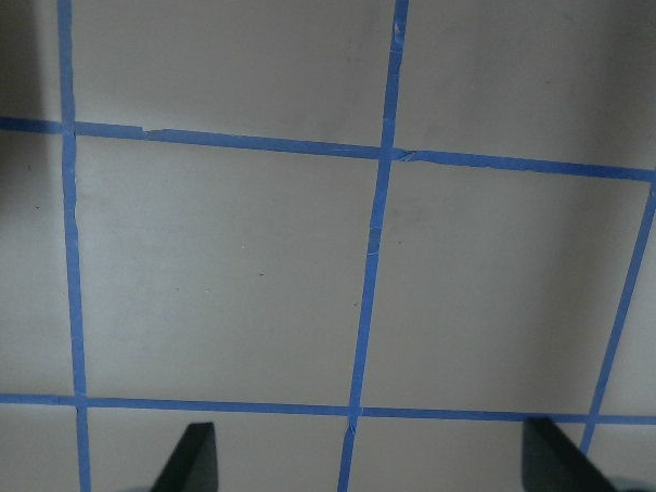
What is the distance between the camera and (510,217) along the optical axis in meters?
0.42

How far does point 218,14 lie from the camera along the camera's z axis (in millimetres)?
366

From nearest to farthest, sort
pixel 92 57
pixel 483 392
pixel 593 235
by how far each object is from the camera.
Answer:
pixel 92 57, pixel 593 235, pixel 483 392

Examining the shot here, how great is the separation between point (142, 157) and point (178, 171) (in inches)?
1.12

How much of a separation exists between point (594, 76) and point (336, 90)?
0.20m

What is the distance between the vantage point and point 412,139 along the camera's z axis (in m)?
0.40

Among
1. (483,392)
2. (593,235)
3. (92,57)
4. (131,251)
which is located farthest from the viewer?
(483,392)

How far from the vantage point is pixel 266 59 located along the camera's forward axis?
1.235 feet

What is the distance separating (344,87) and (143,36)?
5.92 inches

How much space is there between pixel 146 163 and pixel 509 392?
0.38 m

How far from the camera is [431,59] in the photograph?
385 millimetres

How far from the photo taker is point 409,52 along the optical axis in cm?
38.3

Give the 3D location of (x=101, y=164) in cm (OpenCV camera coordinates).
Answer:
(-17.4, -6.3, 38.8)

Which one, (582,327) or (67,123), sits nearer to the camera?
(67,123)

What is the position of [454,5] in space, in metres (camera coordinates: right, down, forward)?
(0.095, -0.179, 0.377)

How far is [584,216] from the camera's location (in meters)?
0.43

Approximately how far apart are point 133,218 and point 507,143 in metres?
0.31

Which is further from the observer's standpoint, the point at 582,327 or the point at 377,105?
the point at 582,327

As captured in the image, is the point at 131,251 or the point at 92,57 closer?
the point at 92,57

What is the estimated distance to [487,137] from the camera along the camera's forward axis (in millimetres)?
405

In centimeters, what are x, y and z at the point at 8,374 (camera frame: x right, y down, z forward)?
(-27.4, 11.0, 43.0)

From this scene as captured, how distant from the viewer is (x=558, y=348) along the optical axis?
46.4 centimetres

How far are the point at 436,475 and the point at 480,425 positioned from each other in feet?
0.22
